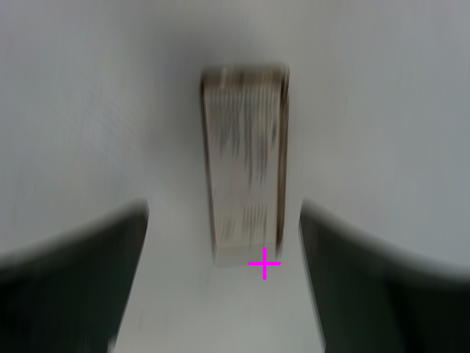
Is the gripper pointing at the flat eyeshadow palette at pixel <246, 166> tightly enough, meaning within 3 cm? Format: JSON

{"value": true}

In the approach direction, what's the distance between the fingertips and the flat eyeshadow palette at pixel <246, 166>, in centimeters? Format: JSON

{"value_cm": 4.2}

